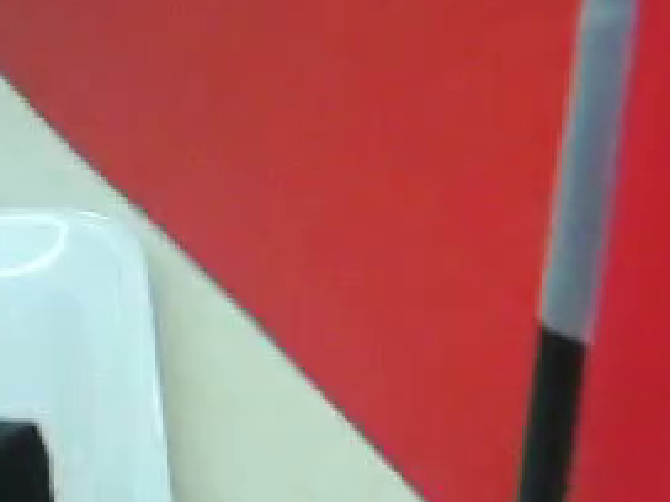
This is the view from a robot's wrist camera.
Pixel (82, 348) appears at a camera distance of 0.297 metres.
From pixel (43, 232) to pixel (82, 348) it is 0.042 metres.
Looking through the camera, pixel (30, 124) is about 0.387 metres away.
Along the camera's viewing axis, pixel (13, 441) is 0.114 metres out.
